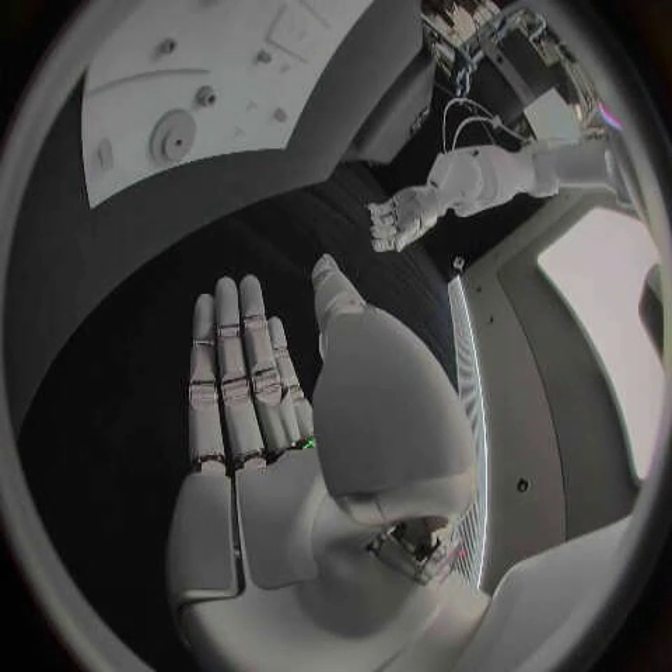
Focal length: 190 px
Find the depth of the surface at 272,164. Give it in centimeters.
36.1 centimeters.
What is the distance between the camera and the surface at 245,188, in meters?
0.344 meters.
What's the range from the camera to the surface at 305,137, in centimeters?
38.1 centimeters.
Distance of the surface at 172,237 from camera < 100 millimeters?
No.
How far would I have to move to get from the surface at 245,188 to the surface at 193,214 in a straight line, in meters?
0.134 meters.
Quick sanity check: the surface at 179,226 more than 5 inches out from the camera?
Yes.
